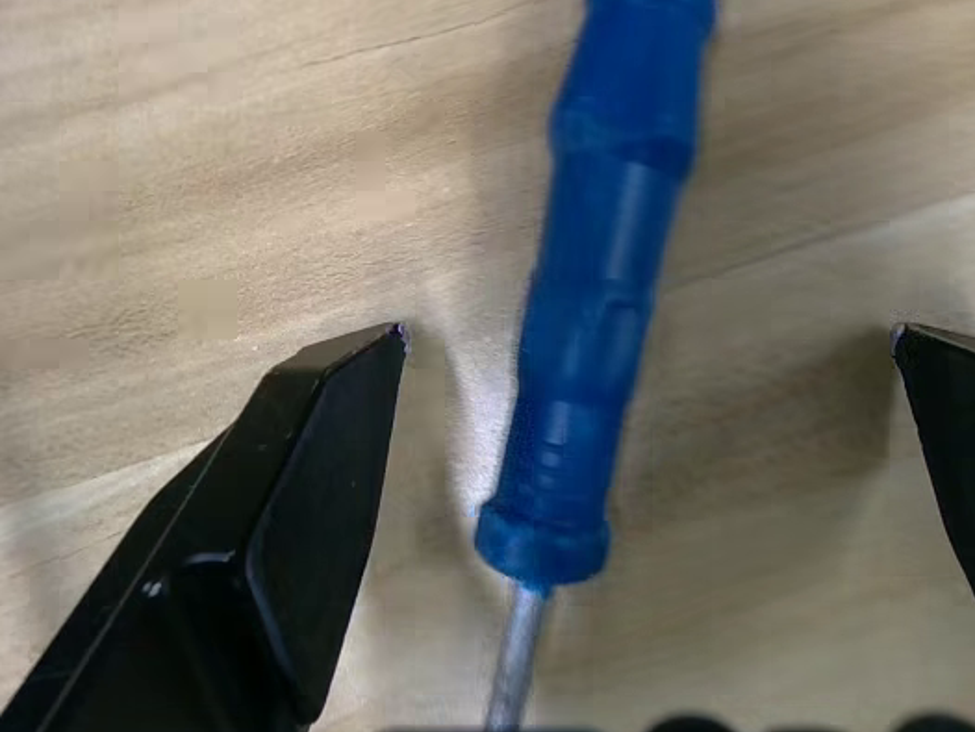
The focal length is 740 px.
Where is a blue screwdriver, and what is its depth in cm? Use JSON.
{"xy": [605, 243], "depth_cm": 9.3}
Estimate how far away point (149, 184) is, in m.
0.112
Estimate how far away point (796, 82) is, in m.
0.111
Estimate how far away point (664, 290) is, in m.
0.110
